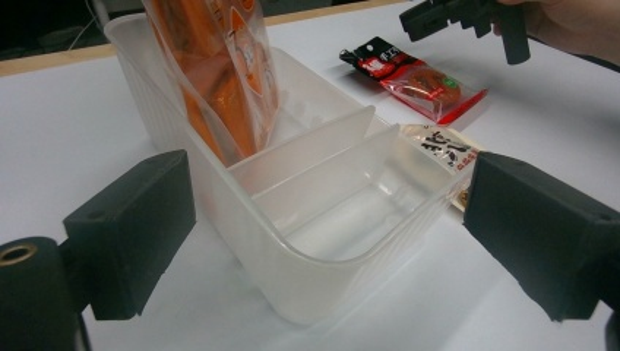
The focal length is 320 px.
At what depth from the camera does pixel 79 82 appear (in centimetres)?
32.1

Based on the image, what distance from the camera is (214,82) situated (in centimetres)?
17.0

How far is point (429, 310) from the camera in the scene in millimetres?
194

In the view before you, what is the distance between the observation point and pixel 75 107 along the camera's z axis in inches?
11.53

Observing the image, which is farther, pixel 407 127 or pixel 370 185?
pixel 407 127

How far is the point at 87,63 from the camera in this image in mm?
345

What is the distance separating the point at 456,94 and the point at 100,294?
0.369 metres

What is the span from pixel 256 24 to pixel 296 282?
7.83 inches

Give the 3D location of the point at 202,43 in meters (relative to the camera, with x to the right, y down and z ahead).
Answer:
(-0.054, -0.066, 0.157)

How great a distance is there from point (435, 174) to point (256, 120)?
0.126 m

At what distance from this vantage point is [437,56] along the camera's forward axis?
45.5 cm

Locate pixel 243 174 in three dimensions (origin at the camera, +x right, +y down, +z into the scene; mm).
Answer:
(-37, -1, 179)

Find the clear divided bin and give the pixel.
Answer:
[293, 220]

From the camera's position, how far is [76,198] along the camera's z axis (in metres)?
0.224

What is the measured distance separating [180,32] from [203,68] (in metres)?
0.019

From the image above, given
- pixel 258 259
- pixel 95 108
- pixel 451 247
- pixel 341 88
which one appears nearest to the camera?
pixel 258 259

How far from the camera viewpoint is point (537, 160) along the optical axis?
311 mm

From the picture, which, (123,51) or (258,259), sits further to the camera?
(123,51)
